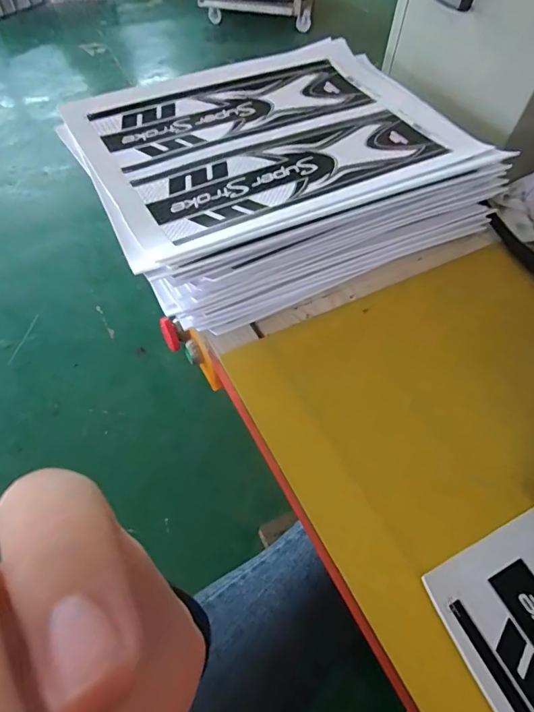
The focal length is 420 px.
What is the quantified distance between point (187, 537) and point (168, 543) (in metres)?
0.05

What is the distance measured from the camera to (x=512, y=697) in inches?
9.15

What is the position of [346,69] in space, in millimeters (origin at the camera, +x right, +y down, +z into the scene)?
(87, -315, 464)

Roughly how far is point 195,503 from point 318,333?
2.971 feet

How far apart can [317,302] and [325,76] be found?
0.854 ft

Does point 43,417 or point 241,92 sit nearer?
point 241,92

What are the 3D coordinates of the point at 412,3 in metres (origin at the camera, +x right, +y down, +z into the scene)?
(0.164, -0.396, 0.475)

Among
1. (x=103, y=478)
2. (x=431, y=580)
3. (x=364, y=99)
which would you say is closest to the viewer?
(x=431, y=580)

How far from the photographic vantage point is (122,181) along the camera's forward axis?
34.0cm

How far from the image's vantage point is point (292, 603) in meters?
0.46

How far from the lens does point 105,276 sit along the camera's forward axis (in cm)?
143.2

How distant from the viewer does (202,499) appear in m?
1.14

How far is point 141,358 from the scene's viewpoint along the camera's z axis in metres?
1.31

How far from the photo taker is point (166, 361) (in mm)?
1305

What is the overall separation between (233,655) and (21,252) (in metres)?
1.53

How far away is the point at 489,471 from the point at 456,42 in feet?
1.45

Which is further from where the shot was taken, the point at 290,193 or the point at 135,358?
the point at 135,358

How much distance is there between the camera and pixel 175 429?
1213mm

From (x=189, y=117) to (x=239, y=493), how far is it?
3.090 ft

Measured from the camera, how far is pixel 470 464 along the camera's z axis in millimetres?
316

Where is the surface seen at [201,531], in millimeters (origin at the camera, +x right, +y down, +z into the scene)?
(-172, 461, 1110)

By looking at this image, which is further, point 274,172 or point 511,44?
point 511,44

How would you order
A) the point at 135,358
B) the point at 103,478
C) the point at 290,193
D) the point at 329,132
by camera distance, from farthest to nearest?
the point at 135,358 > the point at 103,478 > the point at 329,132 > the point at 290,193
